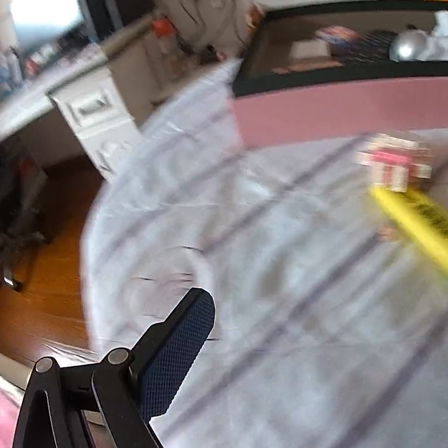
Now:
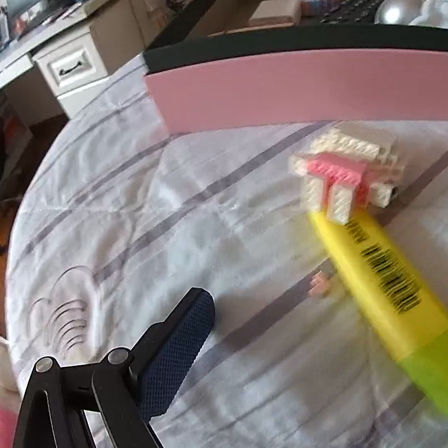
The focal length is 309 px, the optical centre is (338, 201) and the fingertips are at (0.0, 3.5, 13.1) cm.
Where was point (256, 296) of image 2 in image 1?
[344, 245]
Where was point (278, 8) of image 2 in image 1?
[313, 49]
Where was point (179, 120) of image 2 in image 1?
[254, 137]
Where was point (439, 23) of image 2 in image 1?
[442, 55]
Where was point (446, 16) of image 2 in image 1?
[446, 49]
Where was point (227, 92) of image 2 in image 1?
[296, 114]
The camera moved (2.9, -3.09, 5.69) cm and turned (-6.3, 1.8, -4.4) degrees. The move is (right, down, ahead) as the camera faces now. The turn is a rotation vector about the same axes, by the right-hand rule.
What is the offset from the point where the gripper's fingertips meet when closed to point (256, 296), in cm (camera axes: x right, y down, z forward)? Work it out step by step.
Match in image 1: (344, 245)
Lens distortion: too large to triangulate
Estimated depth ~ 11.2 cm
Right of the camera ~ -3.2 cm
Down from the camera ~ 3.7 cm
Offset = (right, down, depth) - fingertips = (-3.2, 3.7, 11.2) - (0.0, 3.5, 13.1) = (-3.2, 0.2, -1.9) cm
Would the fingertips close on that exact spot? maybe
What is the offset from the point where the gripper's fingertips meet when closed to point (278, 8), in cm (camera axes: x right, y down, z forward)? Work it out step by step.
Match in image 1: (313, 49)
Lens distortion: too large to triangulate
Estimated depth ~ 22.2 cm
Right of the camera ~ -5.1 cm
Down from the camera ~ -16.4 cm
Offset = (right, down, depth) - fingertips = (-5.1, -16.4, 22.2) - (0.0, 3.5, 13.1) = (-5.1, -19.9, 9.1) cm
Would the fingertips close on that exact spot? no
